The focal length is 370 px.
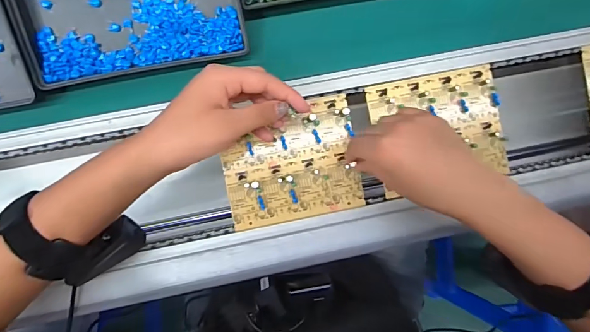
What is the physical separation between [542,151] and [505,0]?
0.219 metres

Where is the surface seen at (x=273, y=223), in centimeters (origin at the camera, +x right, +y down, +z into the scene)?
(-2.2, 6.0, 37.8)

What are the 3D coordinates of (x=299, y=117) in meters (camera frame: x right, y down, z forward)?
(0.005, -0.050, 0.379)

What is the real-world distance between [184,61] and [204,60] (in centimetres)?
1.8

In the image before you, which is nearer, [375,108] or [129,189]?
[129,189]

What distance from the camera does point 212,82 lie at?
266 mm

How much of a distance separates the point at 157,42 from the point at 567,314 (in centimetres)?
42.1

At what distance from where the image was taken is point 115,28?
0.341 metres

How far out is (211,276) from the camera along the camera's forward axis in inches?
14.08

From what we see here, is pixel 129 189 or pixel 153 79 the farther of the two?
pixel 153 79

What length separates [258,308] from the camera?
40.2 centimetres

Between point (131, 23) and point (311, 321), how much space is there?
1.177ft

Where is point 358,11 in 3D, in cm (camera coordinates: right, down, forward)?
(9.2, -22.4, 52.9)

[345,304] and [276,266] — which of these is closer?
[276,266]

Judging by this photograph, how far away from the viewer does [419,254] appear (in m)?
0.556

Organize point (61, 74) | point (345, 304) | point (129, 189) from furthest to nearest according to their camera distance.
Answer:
point (345, 304) → point (61, 74) → point (129, 189)

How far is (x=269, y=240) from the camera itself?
365 mm

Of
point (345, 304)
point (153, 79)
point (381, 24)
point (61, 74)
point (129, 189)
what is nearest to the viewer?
point (129, 189)

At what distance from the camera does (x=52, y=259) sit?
0.270 metres

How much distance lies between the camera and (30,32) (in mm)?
325

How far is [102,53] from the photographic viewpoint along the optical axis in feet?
1.129

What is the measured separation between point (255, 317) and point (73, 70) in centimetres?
31.0

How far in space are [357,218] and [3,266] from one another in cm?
29.5
